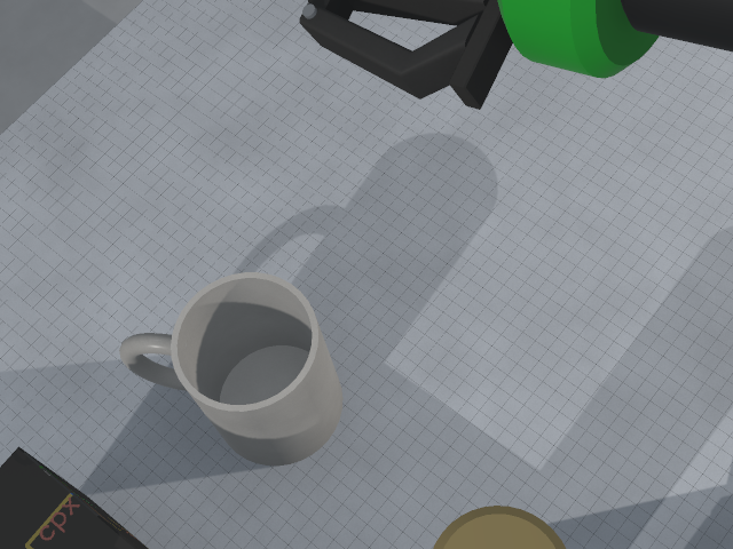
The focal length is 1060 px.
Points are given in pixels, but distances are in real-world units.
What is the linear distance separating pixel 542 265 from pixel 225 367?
180 mm

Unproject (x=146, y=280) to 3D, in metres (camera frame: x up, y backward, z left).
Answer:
(-0.004, -0.603, 0.125)

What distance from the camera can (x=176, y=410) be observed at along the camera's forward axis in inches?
22.31

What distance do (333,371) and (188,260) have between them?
0.416ft

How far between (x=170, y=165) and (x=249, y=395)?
158mm

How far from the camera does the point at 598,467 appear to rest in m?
0.530

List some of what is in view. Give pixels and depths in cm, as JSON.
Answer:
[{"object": "mug", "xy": [250, 363], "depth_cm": 57.0}]

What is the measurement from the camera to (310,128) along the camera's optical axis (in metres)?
0.636

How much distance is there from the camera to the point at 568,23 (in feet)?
0.954

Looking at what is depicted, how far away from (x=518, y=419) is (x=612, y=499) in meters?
0.060

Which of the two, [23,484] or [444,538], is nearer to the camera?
[444,538]

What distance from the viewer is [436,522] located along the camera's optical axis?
527 millimetres

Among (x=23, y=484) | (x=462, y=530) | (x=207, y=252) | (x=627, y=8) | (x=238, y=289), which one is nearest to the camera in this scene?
(x=627, y=8)

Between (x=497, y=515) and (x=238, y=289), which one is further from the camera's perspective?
(x=238, y=289)

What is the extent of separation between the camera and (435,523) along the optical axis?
1.727ft

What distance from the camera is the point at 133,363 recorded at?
522 mm

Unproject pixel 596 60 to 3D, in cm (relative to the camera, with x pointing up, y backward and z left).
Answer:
(6.1, -30.5, -6.6)

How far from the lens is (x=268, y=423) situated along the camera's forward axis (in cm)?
48.8
